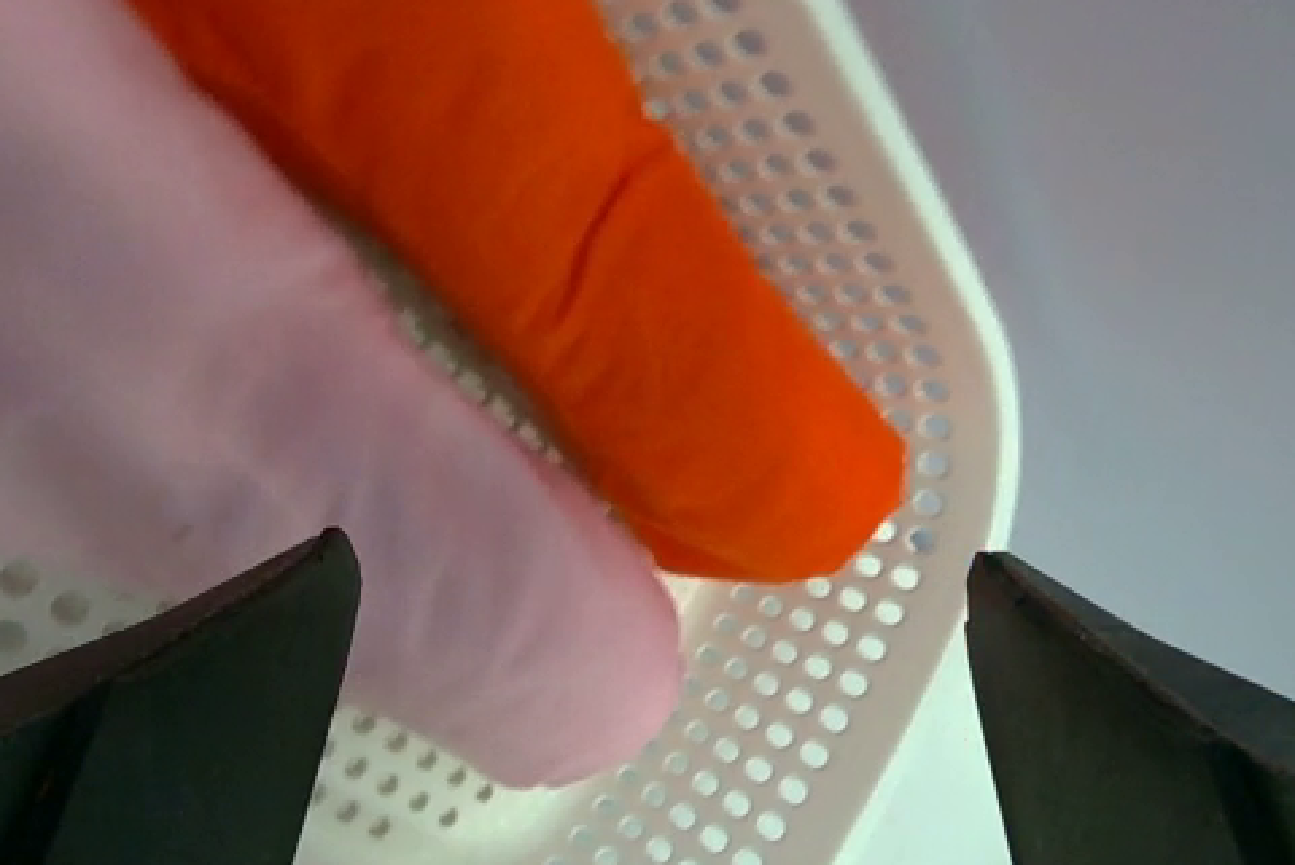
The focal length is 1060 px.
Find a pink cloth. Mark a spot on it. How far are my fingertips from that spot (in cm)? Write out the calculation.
Where the fingertips would meet: pixel (659, 569), depth ≈ 14.9 cm
Pink cloth: pixel (127, 370), depth ≈ 18.0 cm
Forward = object depth - fingertip depth = 18.0 - 14.9 = 3.1 cm
Right of the fingertips ≈ -9.3 cm
Down from the fingertips ≈ -3.0 cm
Total distance = √(forward² + right² + down²) = √(3.1² + (-9.3)² + (-3.0)²) = 10.3 cm
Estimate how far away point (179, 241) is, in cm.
17.9
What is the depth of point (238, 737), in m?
0.112
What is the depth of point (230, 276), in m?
0.186
